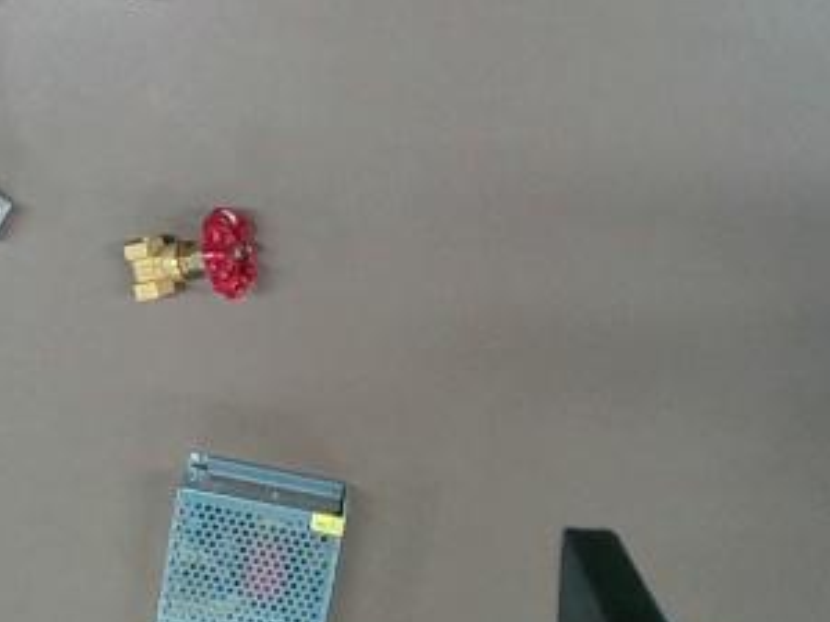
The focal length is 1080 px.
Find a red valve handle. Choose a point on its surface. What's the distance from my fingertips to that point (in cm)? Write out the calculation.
Where the fingertips would meet: at (243, 588), depth ≈ 16.4 cm
Red valve handle: at (231, 247), depth ≈ 60.2 cm
Forward = object depth - fingertip depth = 60.2 - 16.4 = 43.8 cm
Right of the fingertips ≈ -3.4 cm
Down from the fingertips ≈ -2.6 cm
Straight-line distance = sqrt(forward^2 + right^2 + down^2) = sqrt(43.8^2 + (-3.4)^2 + (-2.6)^2) = 44.0 cm
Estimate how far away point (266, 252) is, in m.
0.640
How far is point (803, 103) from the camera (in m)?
0.614
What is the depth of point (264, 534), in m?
0.624
